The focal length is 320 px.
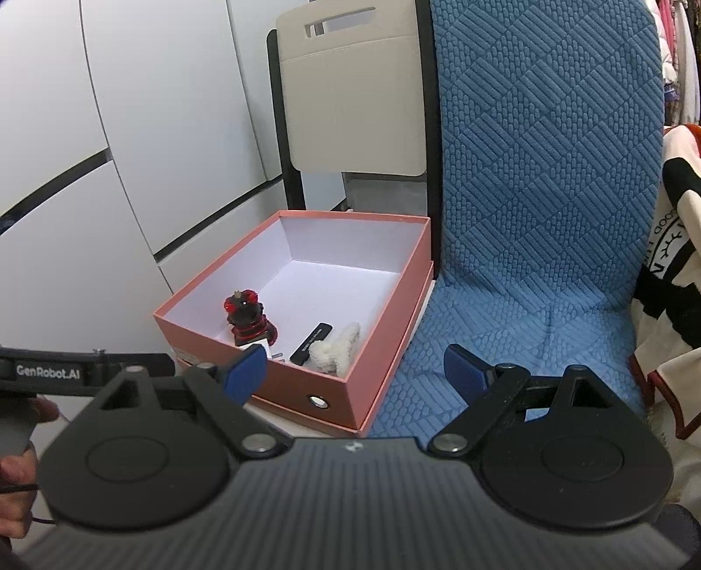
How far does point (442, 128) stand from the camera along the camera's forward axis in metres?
0.433

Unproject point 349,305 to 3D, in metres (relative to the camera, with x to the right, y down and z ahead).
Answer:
(-0.015, 0.056, 0.542)

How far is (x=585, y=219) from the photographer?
0.397 m

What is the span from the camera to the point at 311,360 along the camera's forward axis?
0.428 meters

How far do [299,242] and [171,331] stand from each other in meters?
0.326

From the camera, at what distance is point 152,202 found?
51.7cm

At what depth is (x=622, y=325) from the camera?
388 millimetres

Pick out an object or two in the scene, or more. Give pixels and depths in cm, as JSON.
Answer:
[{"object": "beige folding chair", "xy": [350, 97], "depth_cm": 49.2}, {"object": "open pink box", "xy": [390, 307], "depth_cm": 35.1}, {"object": "blue textured cover", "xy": [539, 197], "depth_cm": 41.9}, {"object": "black stick", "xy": [312, 343], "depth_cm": 41.8}, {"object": "white fuzzy toy", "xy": [335, 350], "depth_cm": 40.8}]

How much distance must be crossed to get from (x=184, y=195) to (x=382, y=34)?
47.3 cm

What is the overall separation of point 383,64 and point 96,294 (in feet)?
2.052

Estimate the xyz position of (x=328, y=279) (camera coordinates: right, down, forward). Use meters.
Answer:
(-0.056, 0.014, 0.610)

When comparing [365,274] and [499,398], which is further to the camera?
[365,274]

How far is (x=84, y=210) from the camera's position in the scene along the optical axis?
395 mm

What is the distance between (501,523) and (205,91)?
73.3cm

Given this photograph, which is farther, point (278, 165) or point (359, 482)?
point (278, 165)

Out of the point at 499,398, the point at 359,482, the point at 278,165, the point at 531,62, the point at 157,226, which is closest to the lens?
the point at 359,482

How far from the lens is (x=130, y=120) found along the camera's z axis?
1.398 feet

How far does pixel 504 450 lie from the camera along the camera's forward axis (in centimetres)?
5.1
